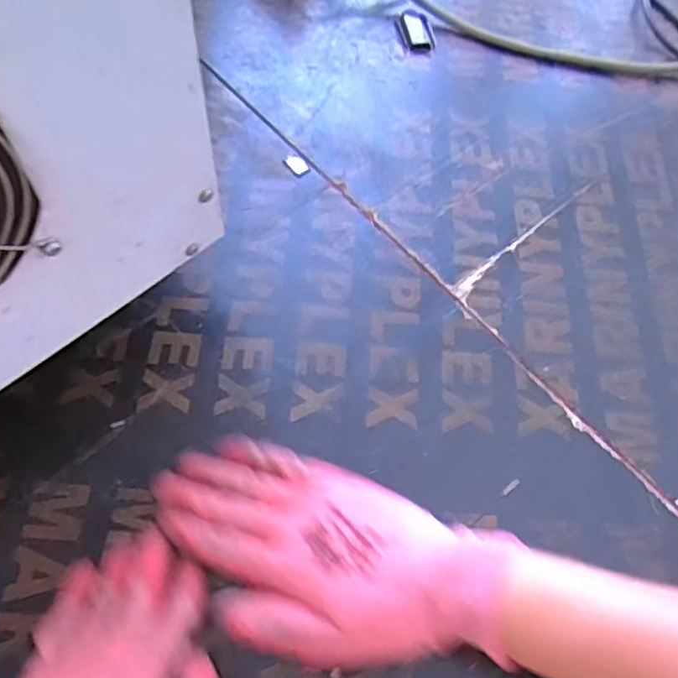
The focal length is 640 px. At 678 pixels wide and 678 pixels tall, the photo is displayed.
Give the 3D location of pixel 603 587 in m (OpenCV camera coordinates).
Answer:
(0.117, 0.110, 0.283)

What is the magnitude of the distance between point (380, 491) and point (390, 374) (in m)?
0.082

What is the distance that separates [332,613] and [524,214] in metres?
0.313

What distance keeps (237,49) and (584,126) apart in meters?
0.293

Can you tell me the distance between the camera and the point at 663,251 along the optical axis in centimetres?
46.8

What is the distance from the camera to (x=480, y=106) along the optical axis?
1.739ft

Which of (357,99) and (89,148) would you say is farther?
(357,99)

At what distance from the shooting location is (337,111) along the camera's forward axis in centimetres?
51.2

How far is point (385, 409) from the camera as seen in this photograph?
1.306 feet

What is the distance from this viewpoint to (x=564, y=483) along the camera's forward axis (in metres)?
0.380

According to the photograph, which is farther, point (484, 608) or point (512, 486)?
point (512, 486)

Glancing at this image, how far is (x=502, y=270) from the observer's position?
44.9cm

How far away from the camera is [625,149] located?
515 millimetres

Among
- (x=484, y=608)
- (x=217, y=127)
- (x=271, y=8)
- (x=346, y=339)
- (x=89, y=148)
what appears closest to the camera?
(x=89, y=148)

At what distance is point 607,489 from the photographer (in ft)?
1.249

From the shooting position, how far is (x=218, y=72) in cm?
51.8

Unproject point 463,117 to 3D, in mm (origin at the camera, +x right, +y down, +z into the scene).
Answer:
(101, -180, 523)

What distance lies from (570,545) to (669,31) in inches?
19.82

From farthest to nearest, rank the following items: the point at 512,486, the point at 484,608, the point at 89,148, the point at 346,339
the point at 346,339 → the point at 512,486 → the point at 484,608 → the point at 89,148

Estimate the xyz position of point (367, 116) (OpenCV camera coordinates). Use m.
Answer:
(0.023, -0.178, 0.513)

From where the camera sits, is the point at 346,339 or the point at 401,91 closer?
the point at 346,339

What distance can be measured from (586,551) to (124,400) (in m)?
0.284

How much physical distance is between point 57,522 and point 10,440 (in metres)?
0.060
